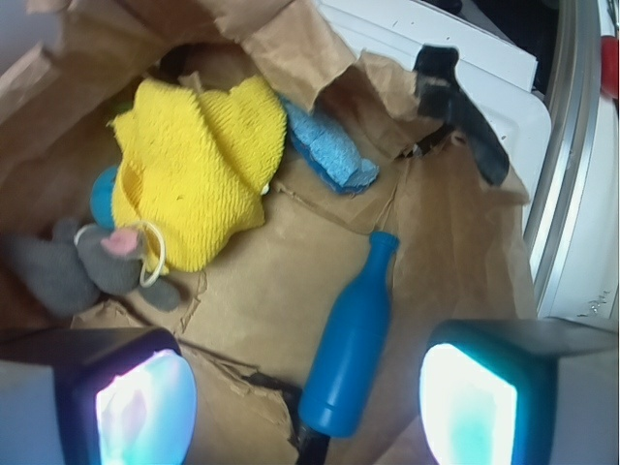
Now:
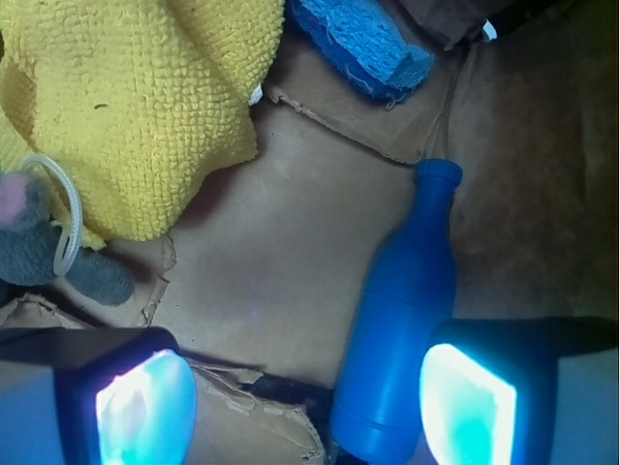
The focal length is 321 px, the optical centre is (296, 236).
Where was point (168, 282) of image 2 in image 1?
[199, 301]
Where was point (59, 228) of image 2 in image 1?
[141, 260]
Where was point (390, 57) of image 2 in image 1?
[345, 171]
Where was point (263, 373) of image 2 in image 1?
[257, 371]
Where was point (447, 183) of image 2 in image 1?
[387, 247]
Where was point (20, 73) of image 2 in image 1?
[132, 172]
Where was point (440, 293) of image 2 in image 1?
[376, 320]
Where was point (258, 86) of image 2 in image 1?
[266, 184]
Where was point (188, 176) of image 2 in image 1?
[221, 236]
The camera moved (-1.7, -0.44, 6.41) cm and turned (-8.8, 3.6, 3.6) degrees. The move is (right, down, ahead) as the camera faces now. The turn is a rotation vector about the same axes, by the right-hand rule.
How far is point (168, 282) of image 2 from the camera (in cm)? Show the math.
In image 1: (199, 301)
Lens distortion: small
Corrected for the turn = (199, 301) rotated by (8.8, -3.6, -3.6) degrees = (182, 258)
Parallax in y = 258 - 282 = -24 px
Pixels from centre = 258 - 236 = 22 px
Depth = (focal length * move down - pixels from centre * move ahead) / parallax = (321 * (-0.44) - 22 * 6.41) / (-24) = (-141.24 - 141.02) / (-24) = -282.26 / (-24) = 11.8 cm
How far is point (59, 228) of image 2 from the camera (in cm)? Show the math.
In image 1: (141, 260)
Lens distortion: too large to triangulate
Depth ≈ 9.8 cm
